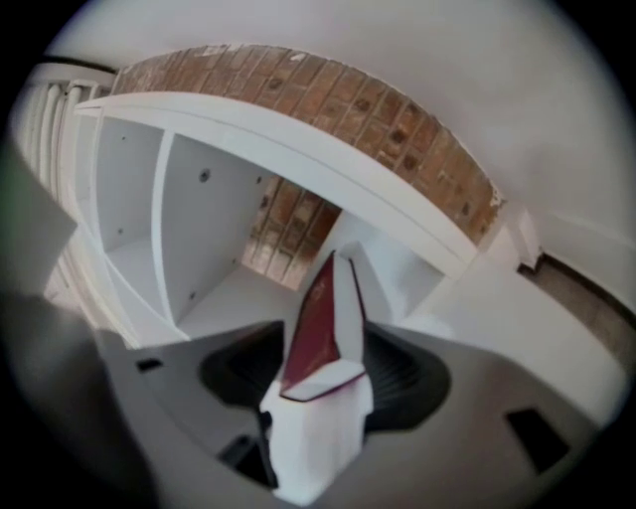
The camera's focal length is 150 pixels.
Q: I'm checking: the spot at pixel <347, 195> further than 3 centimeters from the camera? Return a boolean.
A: True
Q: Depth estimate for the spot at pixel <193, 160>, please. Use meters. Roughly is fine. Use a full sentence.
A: The distance between the lens and the spot at pixel <193, 160> is 0.09 meters.
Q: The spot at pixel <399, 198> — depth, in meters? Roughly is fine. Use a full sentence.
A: The distance between the lens and the spot at pixel <399, 198> is 0.07 meters.
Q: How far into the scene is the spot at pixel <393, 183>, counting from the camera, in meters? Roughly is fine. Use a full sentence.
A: The spot at pixel <393, 183> lies at roughly 0.07 meters from the camera.
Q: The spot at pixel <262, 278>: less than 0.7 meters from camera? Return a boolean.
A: True
